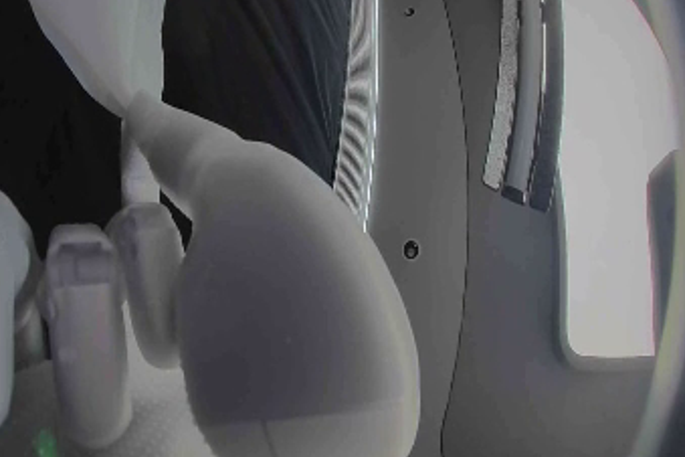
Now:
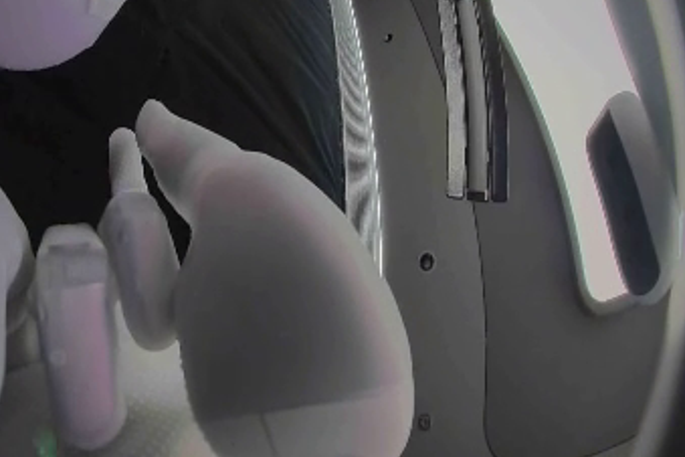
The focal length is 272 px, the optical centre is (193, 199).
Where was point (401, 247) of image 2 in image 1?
[386, 228]
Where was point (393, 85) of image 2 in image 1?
[405, 61]
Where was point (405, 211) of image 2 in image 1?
[397, 192]
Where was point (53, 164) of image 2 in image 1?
[5, 31]
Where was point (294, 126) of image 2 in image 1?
[297, 66]
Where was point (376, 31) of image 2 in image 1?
[398, 2]
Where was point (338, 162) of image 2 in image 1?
[335, 120]
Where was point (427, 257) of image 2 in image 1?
[412, 245]
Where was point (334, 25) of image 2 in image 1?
out of view
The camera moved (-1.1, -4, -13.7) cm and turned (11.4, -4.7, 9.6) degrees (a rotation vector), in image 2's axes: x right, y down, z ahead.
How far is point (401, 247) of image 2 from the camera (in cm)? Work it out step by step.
Same point in image 1: (386, 228)
Lens distortion: too large to triangulate
Depth by eye ≈ 119.5 cm
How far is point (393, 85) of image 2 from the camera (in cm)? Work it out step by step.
Same point in image 1: (405, 61)
Lens distortion: too large to triangulate
Depth by eye ≈ 149.8 cm
